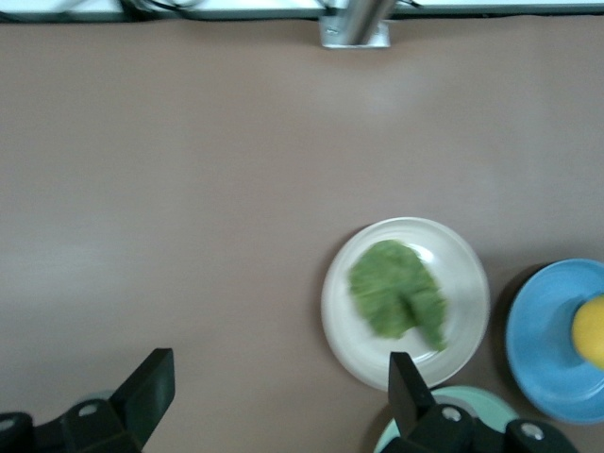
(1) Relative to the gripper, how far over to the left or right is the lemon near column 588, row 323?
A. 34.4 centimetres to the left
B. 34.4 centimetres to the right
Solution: B
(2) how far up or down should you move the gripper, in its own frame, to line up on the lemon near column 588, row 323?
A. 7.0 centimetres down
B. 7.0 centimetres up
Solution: A
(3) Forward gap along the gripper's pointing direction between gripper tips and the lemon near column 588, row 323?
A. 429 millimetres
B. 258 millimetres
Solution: B
